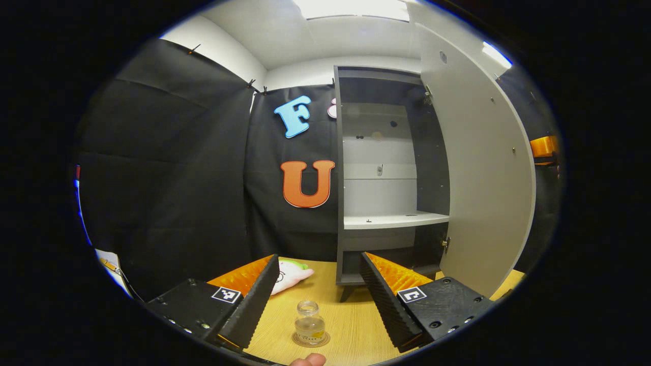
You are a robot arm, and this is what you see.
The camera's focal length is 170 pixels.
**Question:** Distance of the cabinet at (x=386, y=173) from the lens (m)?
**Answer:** Approximately 0.690 m.

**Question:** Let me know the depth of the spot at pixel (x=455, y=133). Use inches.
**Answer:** Approximately 13.5 in.

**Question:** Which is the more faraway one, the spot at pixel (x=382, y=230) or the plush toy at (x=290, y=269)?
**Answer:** The spot at pixel (x=382, y=230).

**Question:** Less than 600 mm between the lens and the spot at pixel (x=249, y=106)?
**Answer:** No.

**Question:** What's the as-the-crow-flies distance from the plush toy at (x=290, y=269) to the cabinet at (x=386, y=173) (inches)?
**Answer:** Approximately 23.9 in.

